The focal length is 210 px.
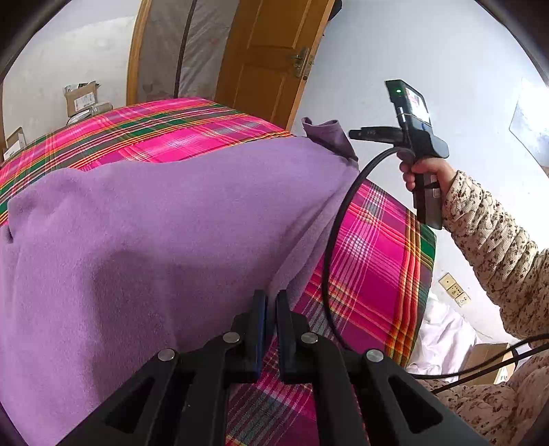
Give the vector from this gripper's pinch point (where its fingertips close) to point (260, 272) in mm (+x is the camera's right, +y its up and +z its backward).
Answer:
(-8, 13, -13)

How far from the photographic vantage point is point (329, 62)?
953 millimetres

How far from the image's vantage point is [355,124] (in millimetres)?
1070

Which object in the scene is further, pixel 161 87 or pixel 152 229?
pixel 161 87

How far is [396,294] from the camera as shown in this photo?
6.95 inches

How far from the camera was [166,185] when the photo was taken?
6.75 inches

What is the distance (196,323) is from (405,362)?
0.542ft

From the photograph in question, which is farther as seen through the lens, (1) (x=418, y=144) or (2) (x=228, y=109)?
(2) (x=228, y=109)

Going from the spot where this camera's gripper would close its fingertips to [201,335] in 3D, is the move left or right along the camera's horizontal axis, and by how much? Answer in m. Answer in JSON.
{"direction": "left", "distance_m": 0.040}

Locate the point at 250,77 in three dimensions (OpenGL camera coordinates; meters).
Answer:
(-0.157, 1.164, -1.164)

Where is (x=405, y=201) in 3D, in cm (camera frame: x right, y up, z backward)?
(80.3, 23.1, -107.0)

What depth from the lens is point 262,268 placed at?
145mm

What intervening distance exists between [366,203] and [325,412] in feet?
0.945

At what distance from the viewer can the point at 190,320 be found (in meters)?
0.109

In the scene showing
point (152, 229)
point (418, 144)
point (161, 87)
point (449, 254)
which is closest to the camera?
point (152, 229)

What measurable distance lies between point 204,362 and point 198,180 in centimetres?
16.7

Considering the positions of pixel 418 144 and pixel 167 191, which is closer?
pixel 167 191

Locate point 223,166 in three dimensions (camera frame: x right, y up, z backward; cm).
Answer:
(-5.2, 7.9, -21.3)

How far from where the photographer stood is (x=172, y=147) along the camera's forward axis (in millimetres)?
263

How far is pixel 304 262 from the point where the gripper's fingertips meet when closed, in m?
0.043

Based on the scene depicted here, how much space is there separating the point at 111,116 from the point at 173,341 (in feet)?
1.809

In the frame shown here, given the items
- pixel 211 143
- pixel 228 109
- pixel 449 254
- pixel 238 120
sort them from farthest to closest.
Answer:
pixel 449 254 → pixel 228 109 → pixel 238 120 → pixel 211 143

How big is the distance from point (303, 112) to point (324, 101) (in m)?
0.202

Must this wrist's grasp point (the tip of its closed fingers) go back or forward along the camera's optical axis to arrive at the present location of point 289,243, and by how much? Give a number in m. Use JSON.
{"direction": "forward", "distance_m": 0.037}

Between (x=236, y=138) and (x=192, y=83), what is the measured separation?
1.717m

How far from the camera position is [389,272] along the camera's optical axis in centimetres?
19.5

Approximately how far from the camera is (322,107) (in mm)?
1171
